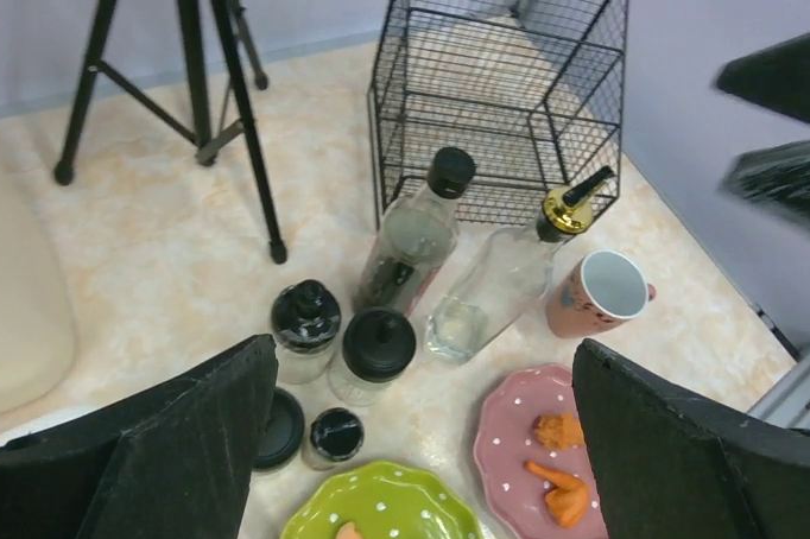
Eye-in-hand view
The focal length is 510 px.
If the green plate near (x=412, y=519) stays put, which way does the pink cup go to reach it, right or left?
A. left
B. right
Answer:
A
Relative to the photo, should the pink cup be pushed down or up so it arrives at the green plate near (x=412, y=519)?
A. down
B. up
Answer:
A
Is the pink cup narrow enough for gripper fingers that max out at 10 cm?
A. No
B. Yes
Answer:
B
